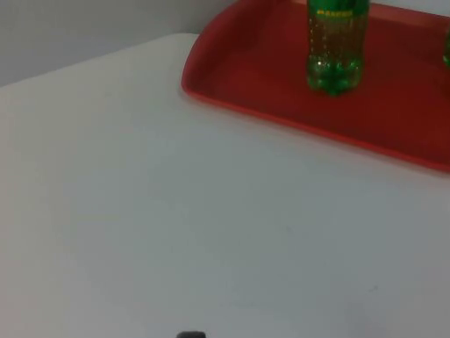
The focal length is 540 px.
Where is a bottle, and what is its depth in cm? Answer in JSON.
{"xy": [337, 21], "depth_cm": 55.1}
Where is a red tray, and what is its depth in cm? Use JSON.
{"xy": [419, 111], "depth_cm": 58.6}
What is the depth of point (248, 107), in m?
0.621
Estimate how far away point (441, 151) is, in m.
0.544
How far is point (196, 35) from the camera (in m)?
0.742
